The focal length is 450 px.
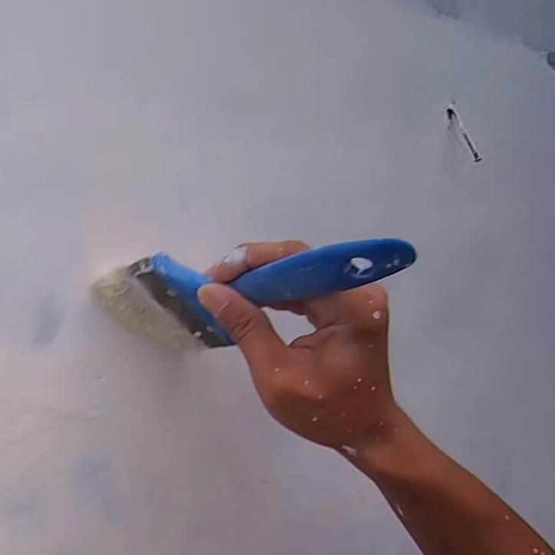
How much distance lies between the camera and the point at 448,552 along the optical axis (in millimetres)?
270

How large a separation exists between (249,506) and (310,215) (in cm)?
36.6

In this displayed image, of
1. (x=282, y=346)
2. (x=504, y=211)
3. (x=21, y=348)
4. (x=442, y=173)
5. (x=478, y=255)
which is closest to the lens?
(x=282, y=346)

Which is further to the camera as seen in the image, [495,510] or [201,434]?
[201,434]

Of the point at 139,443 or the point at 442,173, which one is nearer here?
the point at 139,443

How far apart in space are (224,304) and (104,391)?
0.388ft

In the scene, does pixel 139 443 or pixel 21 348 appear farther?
pixel 139 443

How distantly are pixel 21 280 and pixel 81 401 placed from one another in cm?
8.2

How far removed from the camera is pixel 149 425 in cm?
30.5

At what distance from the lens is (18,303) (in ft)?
0.834

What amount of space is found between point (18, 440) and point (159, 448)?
8.8 centimetres

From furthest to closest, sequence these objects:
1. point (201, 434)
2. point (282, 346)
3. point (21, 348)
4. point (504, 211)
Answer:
point (504, 211) → point (201, 434) → point (21, 348) → point (282, 346)

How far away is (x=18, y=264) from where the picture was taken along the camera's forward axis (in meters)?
0.254

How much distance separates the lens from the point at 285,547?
0.404 meters

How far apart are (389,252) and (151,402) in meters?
0.207

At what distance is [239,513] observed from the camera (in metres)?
0.362

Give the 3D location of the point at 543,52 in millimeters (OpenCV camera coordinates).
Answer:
(326, -275, 551)

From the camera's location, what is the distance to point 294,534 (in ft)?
1.349

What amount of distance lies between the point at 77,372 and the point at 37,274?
6.4cm

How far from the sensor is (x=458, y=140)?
0.433m

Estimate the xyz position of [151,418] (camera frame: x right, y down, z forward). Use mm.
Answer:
(-85, 96, 305)

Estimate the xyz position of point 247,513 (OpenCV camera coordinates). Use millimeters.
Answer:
(-25, 192, 367)

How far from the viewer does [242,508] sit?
36.4cm
